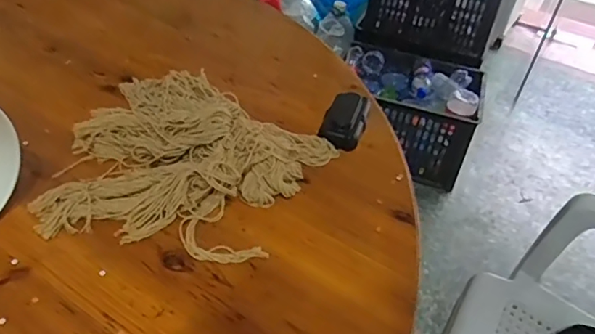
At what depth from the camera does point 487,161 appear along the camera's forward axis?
1877 millimetres

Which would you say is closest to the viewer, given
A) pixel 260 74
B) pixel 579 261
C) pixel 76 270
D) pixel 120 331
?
pixel 120 331

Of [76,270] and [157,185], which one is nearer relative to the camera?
[76,270]

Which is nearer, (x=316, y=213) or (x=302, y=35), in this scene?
(x=316, y=213)

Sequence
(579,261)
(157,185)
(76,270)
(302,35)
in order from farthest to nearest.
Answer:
(579,261) → (302,35) → (157,185) → (76,270)

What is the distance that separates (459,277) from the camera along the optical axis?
1.45 metres

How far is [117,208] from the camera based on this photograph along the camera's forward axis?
20.40 inches

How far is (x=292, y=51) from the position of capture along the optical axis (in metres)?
0.81

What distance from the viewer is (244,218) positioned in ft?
1.78

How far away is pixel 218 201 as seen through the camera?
545mm

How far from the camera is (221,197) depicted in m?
0.55

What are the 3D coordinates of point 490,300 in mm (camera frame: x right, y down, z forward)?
(346, 241, 938)

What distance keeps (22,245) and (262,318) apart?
23.8 cm

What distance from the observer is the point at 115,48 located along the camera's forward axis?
2.571ft

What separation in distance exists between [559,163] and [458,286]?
81.7cm

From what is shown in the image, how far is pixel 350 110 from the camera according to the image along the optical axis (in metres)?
0.68

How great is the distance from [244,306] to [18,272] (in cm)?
20.6

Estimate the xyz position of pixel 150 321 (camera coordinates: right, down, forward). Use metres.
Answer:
(-0.126, 0.132, 0.437)

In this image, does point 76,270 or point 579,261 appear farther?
point 579,261

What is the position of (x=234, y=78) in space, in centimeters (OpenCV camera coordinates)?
(-9.1, -12.6, 74.1)

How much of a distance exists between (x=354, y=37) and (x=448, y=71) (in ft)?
1.26

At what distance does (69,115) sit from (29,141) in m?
0.06

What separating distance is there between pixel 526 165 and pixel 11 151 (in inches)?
71.53
